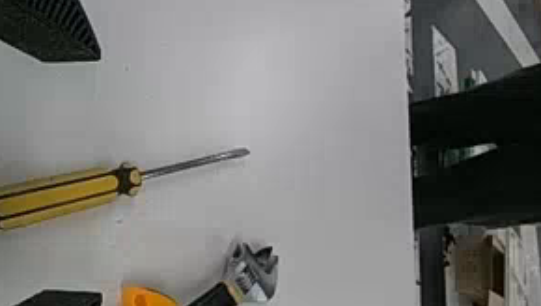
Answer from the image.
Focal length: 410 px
1. What's the distance from my viewpoint to the screwdriver at pixel 56,198 (cm)? A rough figure will do.
approx. 20 cm
